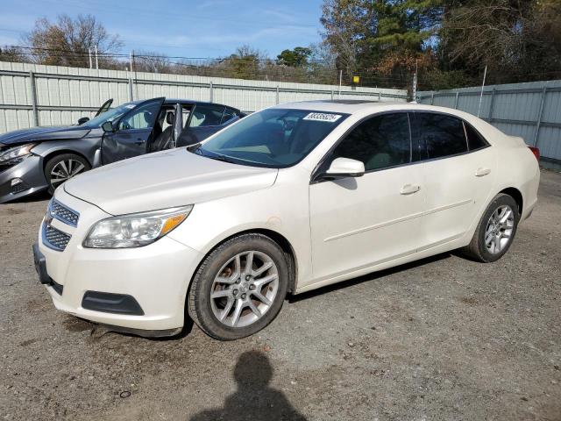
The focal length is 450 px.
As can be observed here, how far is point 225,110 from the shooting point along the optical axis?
7973mm

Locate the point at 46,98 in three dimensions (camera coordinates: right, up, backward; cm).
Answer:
(-754, 361, -1445)

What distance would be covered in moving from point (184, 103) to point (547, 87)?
33.9 feet

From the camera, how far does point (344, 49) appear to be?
127ft

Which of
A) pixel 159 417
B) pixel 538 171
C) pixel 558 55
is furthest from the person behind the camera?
pixel 558 55

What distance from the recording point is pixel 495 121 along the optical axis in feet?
47.9

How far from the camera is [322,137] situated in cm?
340

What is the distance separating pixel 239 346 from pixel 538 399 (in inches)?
70.7

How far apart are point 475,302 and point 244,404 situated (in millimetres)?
2273

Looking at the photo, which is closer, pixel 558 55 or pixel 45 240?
pixel 45 240

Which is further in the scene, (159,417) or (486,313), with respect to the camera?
(486,313)

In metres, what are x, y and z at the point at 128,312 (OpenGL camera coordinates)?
(-0.91, -0.61, -2.67)

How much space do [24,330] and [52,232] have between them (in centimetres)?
78

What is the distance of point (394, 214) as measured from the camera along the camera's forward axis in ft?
11.7

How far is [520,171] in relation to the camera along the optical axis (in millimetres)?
4543

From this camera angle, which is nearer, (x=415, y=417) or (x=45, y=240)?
(x=415, y=417)

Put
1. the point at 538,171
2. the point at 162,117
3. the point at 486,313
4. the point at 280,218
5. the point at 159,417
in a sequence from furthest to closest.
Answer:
the point at 162,117 → the point at 538,171 → the point at 486,313 → the point at 280,218 → the point at 159,417

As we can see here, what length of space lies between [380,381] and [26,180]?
592cm

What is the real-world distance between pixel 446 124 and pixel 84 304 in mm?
3364

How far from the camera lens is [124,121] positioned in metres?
7.16

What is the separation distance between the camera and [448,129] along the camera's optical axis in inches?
163

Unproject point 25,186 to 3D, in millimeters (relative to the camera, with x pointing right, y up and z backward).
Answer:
(-3701, 350, -6504)

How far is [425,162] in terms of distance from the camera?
3803 millimetres
